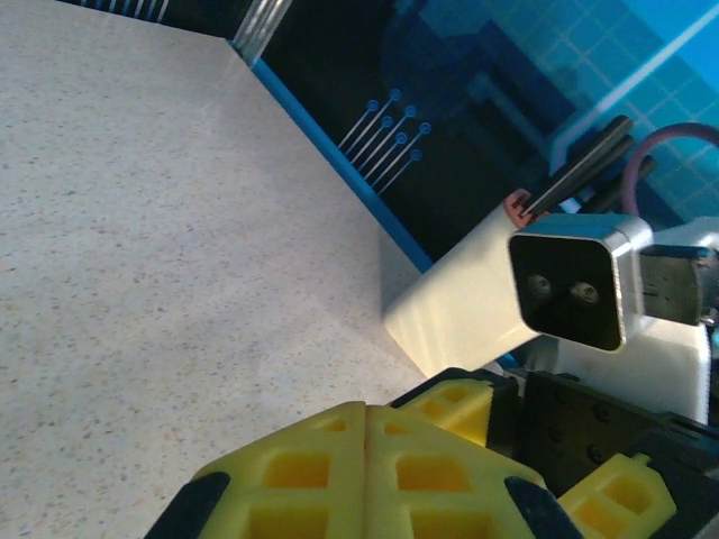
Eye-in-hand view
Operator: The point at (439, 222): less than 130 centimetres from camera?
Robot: Yes.
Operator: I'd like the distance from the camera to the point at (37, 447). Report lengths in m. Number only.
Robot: 0.252
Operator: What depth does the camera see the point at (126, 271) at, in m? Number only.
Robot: 0.357
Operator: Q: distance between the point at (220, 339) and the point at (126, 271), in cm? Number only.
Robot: 9.5
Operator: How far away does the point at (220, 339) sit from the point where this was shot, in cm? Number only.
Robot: 37.4
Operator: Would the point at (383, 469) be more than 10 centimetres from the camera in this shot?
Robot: No.
